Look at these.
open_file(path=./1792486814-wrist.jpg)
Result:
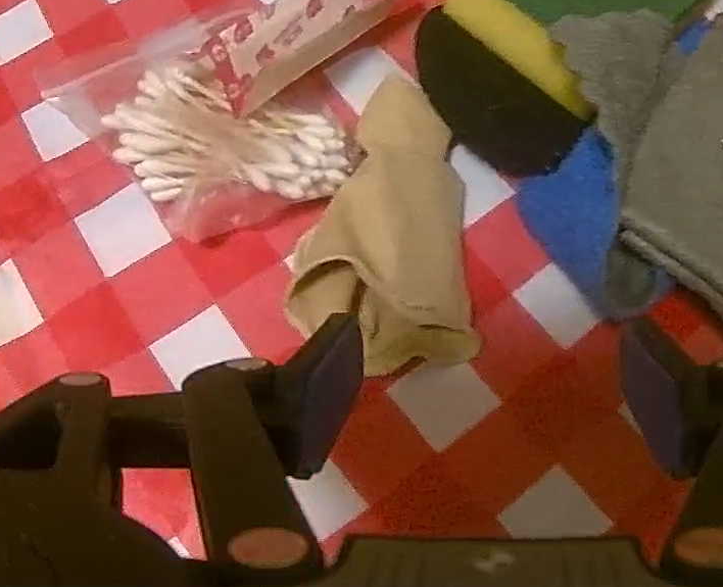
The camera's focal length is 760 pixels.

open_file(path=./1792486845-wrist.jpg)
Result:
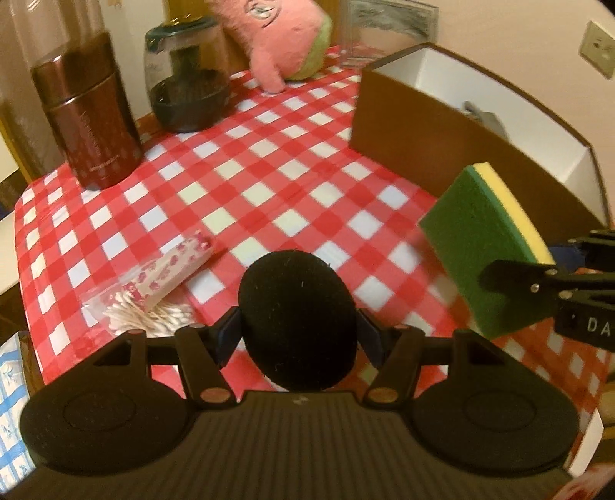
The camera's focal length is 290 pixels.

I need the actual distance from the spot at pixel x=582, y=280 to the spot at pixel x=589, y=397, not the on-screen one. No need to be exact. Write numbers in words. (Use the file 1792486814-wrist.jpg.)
Four centimetres.
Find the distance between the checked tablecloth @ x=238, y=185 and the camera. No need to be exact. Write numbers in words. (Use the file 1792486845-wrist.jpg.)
Thirty-two centimetres.
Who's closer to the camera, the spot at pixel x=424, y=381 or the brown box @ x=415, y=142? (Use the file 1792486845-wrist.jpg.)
The spot at pixel x=424, y=381.
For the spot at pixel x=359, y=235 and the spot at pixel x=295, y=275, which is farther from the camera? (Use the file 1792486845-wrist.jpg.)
The spot at pixel x=359, y=235.
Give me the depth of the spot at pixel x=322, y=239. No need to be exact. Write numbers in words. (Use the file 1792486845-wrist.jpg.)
Twenty-eight centimetres.
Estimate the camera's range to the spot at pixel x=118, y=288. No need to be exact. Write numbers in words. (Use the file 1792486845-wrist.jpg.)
Twenty-three centimetres.
